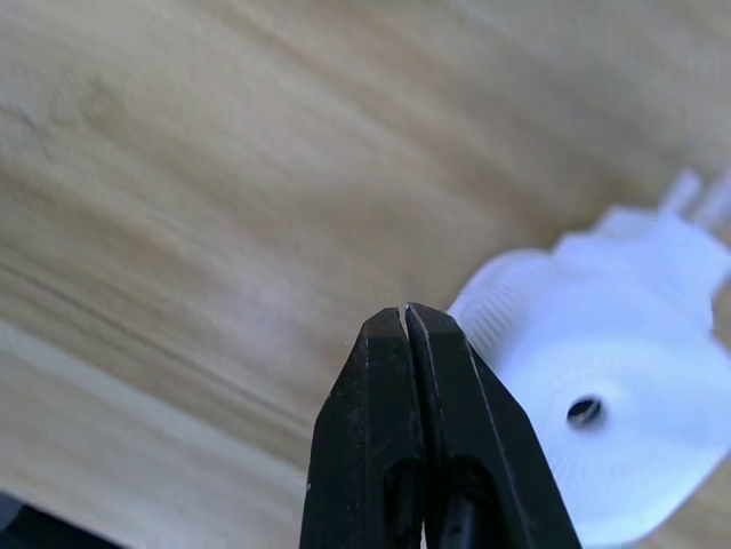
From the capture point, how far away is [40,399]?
146mm

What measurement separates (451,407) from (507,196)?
8.1 centimetres

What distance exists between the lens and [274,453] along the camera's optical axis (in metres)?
0.150

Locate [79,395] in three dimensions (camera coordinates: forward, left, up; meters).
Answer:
(0.146, 0.096, -0.039)

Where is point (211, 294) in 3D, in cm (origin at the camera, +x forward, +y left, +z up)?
(13.6, 4.8, -0.5)

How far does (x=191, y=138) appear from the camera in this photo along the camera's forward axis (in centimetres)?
12.3

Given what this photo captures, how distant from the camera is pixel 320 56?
118mm

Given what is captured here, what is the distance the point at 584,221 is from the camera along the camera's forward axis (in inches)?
5.00

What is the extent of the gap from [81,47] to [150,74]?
0.021m

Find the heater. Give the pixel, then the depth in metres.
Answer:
[618,379], 0.096 metres

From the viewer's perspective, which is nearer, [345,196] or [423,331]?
[423,331]

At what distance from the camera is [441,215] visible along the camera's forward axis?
0.419ft

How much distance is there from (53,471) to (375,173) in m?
0.151

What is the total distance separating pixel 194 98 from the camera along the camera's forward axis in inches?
4.77

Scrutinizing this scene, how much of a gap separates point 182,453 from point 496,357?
4.57 inches

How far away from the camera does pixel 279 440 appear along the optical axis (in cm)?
15.0

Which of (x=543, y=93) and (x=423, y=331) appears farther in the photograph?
(x=543, y=93)

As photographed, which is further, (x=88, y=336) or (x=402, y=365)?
(x=88, y=336)
